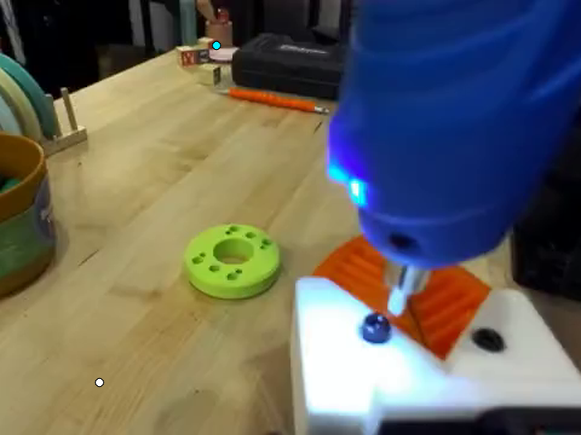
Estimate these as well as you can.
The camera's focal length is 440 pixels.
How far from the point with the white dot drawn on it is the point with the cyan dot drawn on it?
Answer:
Somewhere around 83.6 centimetres.
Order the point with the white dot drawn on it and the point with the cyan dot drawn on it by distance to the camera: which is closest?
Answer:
The point with the white dot drawn on it is closest.
